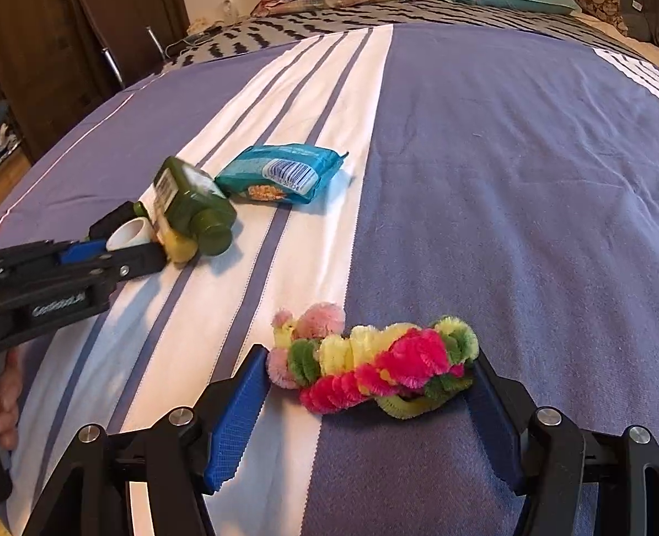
depth to point (208, 271): 18.2cm
depth to point (135, 306): 17.7cm
depth to point (411, 511): 8.5cm
depth to point (553, 258): 13.7cm
depth to point (590, 229): 14.3cm
depth to point (115, 394): 13.9cm
point (248, 179) depth from viewpoint: 20.3cm
3D dist point (115, 394) to point (135, 306): 5.6cm
